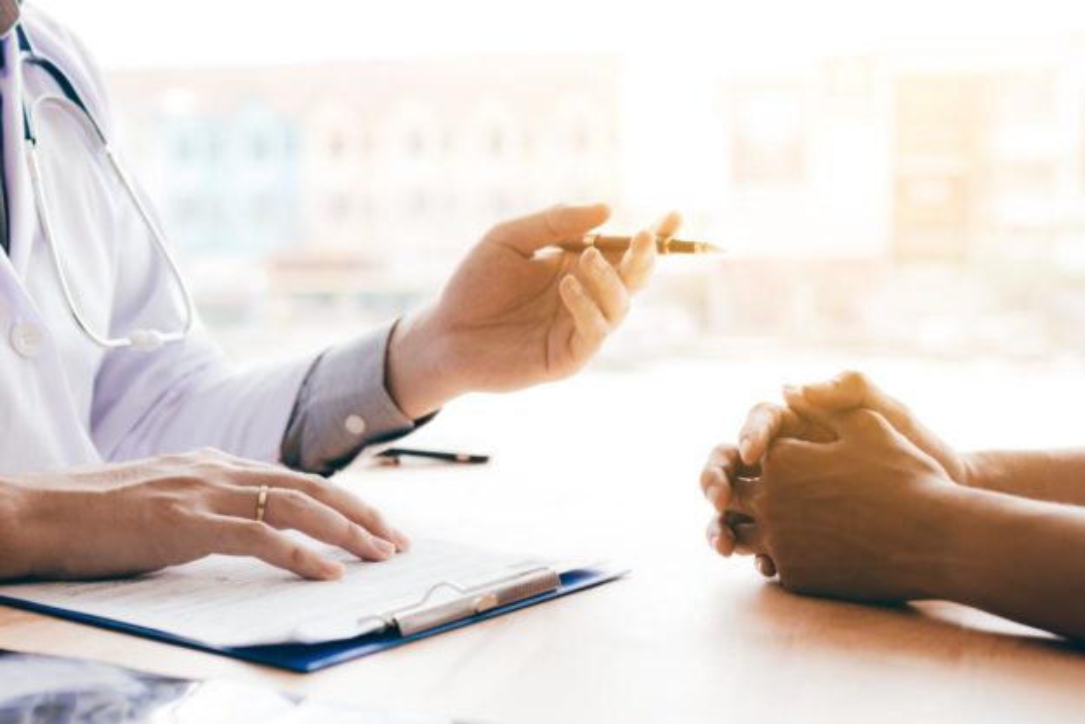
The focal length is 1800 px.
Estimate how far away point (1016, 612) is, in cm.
77.9
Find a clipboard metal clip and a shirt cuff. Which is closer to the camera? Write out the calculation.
Clipboard metal clip: pixel (471, 599), depth ≈ 78.7 cm
Shirt cuff: pixel (344, 407), depth ≈ 107.8 cm
Comparison: 78.7 < 107.8
Closer to the camera: clipboard metal clip
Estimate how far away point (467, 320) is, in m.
1.052
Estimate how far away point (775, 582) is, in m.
0.857
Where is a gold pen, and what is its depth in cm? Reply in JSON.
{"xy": [627, 240], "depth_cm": 99.7}
